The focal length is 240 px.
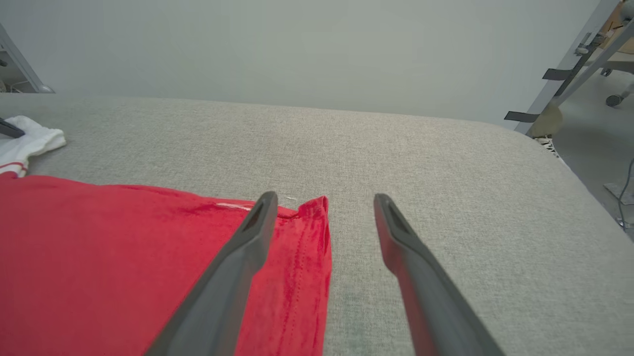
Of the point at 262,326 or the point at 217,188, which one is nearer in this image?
the point at 262,326

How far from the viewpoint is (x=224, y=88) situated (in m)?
0.534

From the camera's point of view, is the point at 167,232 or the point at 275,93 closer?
the point at 167,232

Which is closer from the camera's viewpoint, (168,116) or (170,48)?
(168,116)

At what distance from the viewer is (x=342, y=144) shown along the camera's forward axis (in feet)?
0.884

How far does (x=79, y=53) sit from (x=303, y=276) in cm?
73.4

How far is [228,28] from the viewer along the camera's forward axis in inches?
17.51

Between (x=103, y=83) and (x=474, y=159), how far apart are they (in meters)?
0.789

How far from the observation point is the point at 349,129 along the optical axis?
298mm

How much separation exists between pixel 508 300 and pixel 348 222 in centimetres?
11.7

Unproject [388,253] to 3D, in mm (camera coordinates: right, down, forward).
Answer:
(25, 27, 84)

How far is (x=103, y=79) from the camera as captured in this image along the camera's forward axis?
1.865ft

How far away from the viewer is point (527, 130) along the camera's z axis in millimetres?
515

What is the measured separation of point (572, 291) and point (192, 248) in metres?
0.269

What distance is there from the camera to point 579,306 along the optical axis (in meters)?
0.156

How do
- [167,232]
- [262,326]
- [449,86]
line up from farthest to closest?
[449,86] > [167,232] > [262,326]

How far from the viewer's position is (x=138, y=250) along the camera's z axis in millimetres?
163

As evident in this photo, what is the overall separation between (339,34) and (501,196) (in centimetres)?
36.3

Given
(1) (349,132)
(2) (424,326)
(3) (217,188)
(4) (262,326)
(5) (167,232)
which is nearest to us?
(2) (424,326)

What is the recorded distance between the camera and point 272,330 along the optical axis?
13.5 centimetres

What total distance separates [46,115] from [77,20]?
351 mm

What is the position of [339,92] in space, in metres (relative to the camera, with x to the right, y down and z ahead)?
(0.050, -0.175, 0.503)

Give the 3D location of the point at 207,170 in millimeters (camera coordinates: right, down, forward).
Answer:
(-99, -6, 224)
